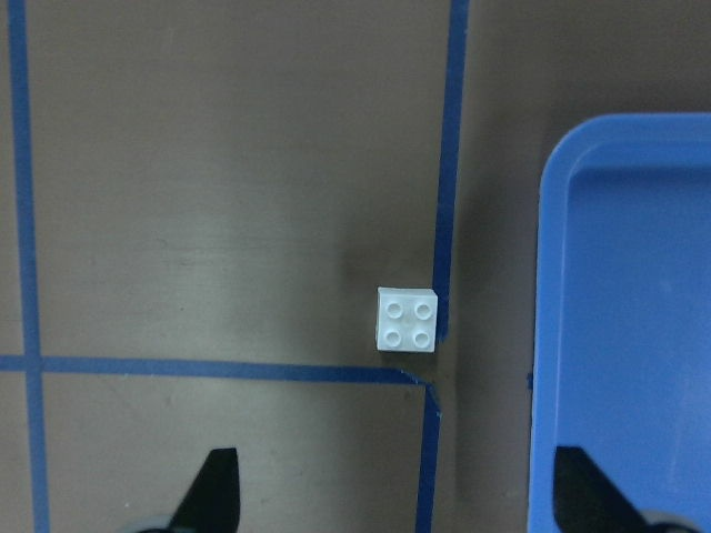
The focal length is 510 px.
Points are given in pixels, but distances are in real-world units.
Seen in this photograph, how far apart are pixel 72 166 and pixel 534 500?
283 mm

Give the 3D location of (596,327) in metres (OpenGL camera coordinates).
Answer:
(0.124, -0.032, -0.270)

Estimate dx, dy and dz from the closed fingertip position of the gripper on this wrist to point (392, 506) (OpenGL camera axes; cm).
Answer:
(0.6, -7.6, -12.5)

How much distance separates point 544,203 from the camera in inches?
9.07

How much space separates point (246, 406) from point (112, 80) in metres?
0.179

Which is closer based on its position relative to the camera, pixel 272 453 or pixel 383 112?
pixel 383 112

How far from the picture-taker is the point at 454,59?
0.835 ft

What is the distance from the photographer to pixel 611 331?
0.271m

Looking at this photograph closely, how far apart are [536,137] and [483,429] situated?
15.6 cm

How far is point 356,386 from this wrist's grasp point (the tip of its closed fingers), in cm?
11.6

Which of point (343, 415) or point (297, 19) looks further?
point (343, 415)

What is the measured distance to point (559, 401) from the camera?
0.908 feet

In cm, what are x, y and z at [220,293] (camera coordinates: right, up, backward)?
(-7.3, -1.5, -26.9)

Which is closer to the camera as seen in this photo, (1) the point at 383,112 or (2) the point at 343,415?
(1) the point at 383,112

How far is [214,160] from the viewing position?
259mm

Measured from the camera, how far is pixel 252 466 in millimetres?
280

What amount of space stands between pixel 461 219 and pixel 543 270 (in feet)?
0.167

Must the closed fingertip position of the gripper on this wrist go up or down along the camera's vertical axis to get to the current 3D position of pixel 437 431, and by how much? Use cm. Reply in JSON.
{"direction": "down", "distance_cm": 3.2}

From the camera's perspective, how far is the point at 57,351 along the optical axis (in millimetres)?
270

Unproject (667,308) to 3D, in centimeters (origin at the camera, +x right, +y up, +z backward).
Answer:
(16.2, -2.2, -27.0)

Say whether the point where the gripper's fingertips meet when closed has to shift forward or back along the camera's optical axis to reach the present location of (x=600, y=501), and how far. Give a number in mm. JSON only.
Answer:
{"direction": "back", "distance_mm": 43}

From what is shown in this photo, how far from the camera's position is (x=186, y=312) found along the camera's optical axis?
27.0 cm

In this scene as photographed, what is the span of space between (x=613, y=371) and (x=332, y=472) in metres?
0.161

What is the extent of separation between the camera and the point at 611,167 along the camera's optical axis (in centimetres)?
25.7

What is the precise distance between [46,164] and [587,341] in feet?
0.958
